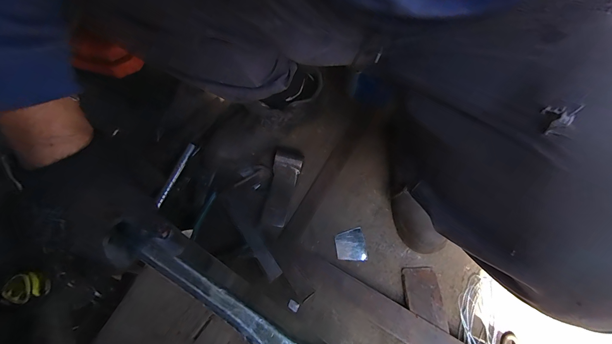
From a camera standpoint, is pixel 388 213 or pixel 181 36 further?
pixel 388 213

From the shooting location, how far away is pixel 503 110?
23.6cm

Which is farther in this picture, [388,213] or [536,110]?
[388,213]

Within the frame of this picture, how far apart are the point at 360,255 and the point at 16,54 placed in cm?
55.8

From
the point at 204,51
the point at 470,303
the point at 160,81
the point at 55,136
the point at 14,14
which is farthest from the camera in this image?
the point at 160,81

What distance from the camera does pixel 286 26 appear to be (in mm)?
358

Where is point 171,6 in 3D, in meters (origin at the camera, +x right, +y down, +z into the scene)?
(-0.130, -0.159, 0.288)

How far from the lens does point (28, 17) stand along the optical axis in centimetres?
20.8

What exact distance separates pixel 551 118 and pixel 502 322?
52.9cm

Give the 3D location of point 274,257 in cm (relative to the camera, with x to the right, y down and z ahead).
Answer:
(-6.1, 16.8, 58.9)

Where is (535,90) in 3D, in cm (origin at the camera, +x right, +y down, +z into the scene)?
(16.9, -6.0, 22.1)

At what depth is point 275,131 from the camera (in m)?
0.612

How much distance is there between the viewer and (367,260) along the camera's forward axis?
597 mm

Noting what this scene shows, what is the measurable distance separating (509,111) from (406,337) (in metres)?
0.448

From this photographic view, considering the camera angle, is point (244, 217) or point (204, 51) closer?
point (204, 51)

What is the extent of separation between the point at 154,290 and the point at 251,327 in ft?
0.337

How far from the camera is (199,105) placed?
71.9 cm

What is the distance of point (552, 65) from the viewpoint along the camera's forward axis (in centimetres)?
22.0

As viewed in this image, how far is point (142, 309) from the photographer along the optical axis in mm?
290

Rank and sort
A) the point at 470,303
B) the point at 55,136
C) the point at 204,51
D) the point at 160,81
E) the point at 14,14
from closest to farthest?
the point at 14,14 → the point at 55,136 → the point at 204,51 → the point at 470,303 → the point at 160,81

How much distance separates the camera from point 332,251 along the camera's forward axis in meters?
0.603

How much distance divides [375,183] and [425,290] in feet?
0.744

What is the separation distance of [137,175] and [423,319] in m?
0.645
